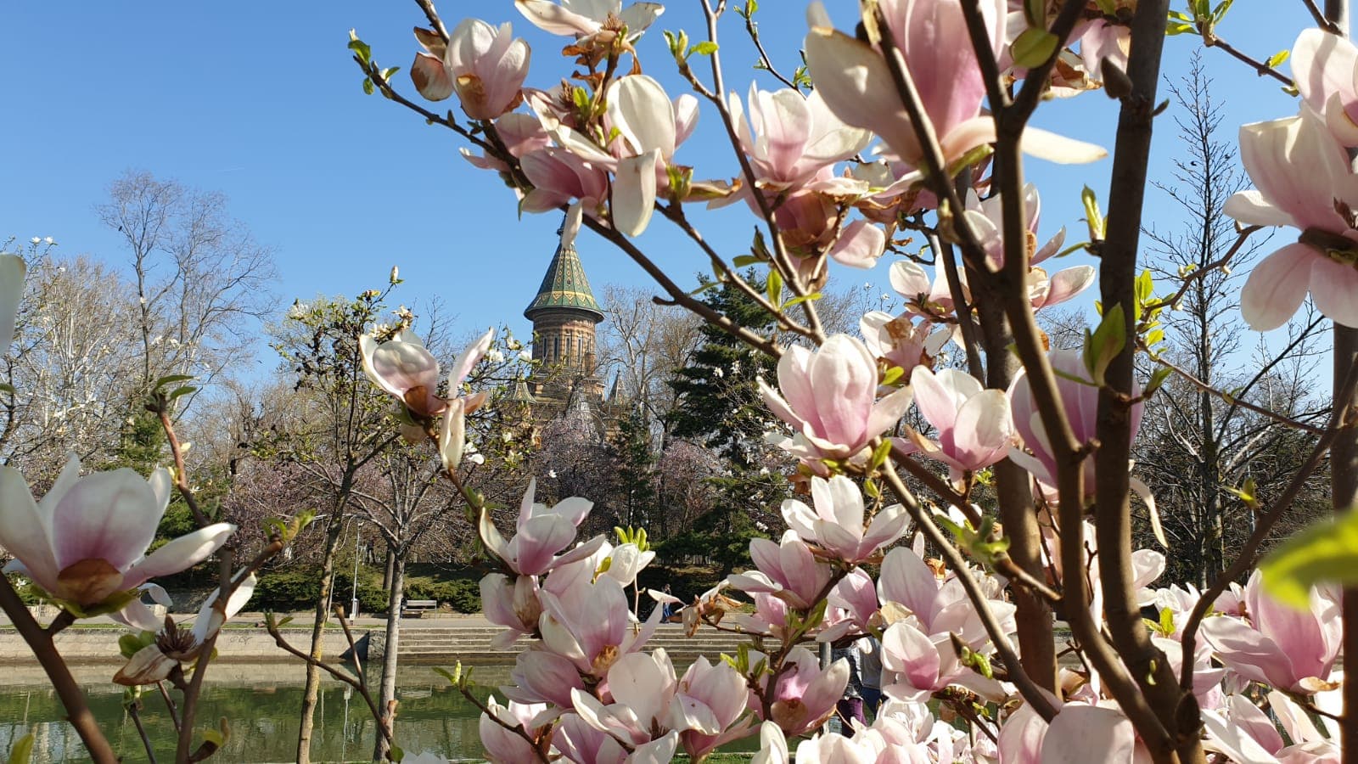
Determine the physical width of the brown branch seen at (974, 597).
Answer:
0.4in.
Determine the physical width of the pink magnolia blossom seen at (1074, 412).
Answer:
3.7in.
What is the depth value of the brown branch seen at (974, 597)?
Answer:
34.7in.
